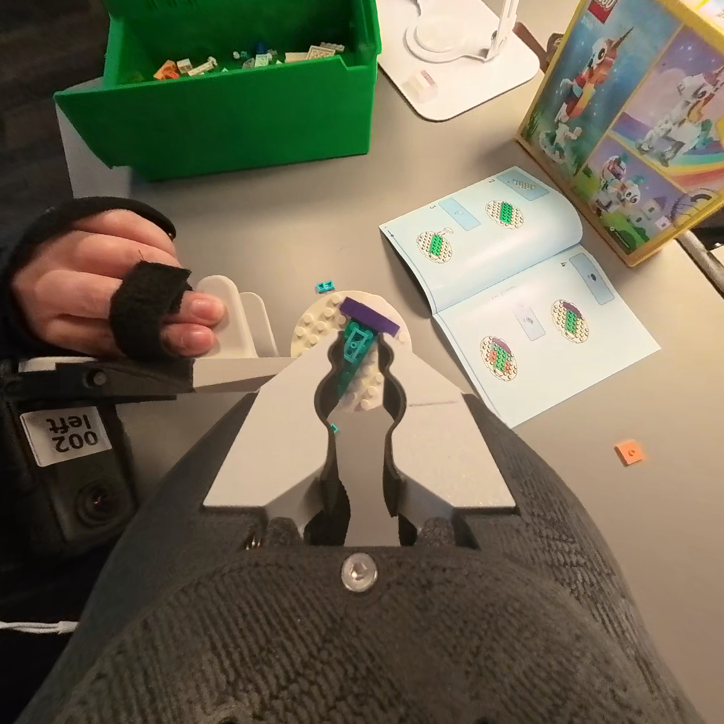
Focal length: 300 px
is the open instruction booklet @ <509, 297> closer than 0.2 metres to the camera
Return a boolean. False
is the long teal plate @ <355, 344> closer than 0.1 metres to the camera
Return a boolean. False
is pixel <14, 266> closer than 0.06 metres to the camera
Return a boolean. False
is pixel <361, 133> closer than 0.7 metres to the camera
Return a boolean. True
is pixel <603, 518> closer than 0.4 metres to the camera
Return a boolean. True
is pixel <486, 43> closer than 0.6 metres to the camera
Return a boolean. True
